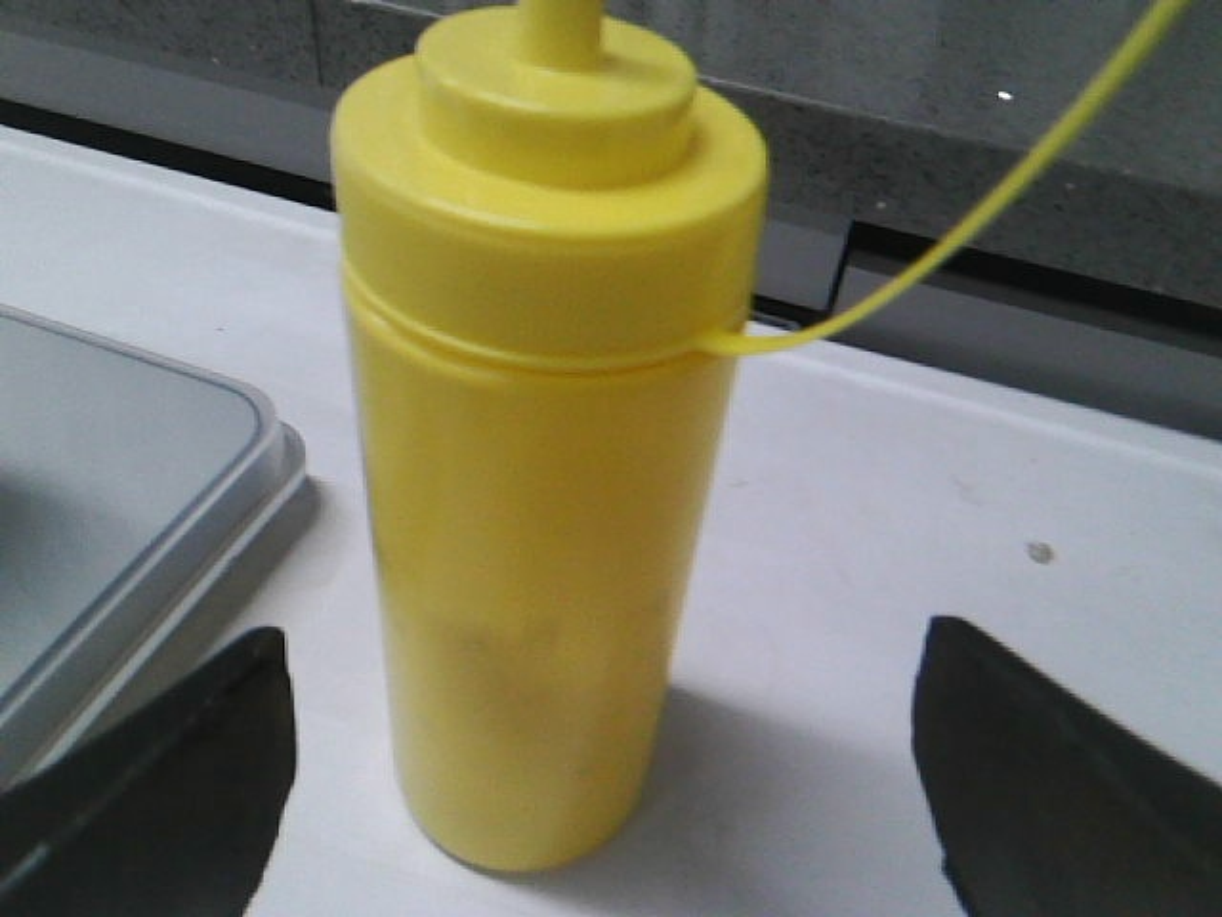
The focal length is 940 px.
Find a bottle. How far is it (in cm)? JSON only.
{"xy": [545, 440], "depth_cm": 12.8}
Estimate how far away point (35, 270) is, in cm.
37.3
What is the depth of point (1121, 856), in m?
0.072
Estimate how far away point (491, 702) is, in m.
0.170
